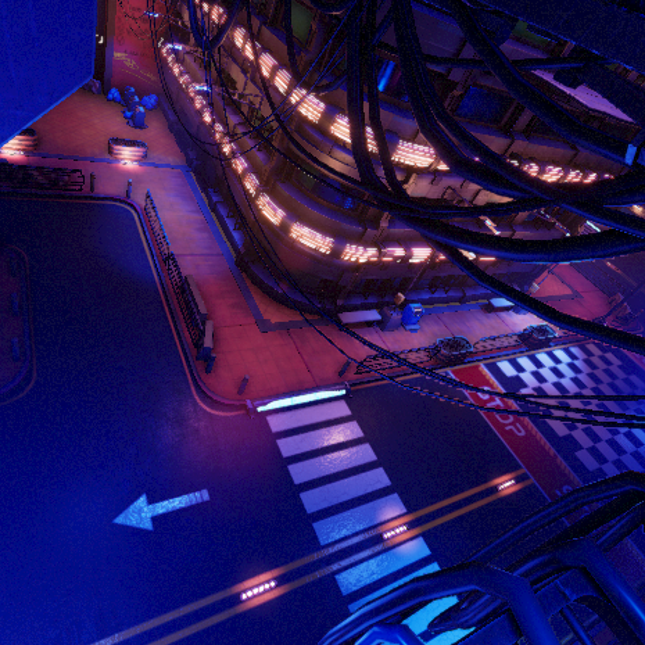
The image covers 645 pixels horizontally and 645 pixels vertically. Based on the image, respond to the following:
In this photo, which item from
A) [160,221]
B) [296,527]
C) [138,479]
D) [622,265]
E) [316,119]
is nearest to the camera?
[138,479]

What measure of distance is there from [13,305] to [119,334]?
390 centimetres

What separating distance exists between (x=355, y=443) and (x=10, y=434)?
1212cm

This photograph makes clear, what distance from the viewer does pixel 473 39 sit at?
4.03 metres

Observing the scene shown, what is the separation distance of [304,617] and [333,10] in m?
14.6

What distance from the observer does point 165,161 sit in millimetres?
27435

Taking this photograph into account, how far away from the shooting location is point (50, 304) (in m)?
16.8

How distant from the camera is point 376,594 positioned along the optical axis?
1443 cm

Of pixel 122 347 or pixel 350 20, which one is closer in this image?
pixel 350 20

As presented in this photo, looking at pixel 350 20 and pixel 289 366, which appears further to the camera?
pixel 289 366

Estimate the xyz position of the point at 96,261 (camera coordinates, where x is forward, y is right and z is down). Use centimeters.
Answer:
(1940, -1046, -283)

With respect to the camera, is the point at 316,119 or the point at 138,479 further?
the point at 316,119

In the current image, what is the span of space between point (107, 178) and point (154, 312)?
34.8 ft

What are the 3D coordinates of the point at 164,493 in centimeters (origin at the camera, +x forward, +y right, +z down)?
(1382, -502, 534)

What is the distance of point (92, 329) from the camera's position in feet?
55.2

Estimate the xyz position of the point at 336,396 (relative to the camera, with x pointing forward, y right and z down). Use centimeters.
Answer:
(1938, 50, 310)

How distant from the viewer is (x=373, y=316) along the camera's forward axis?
22822mm

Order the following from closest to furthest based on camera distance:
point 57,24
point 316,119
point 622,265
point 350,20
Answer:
point 350,20
point 57,24
point 316,119
point 622,265

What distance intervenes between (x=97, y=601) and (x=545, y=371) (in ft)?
80.8

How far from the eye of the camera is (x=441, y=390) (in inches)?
879

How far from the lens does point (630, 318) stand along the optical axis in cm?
3397

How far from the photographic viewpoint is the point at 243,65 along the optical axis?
842 inches

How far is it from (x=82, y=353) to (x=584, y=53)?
16805 millimetres
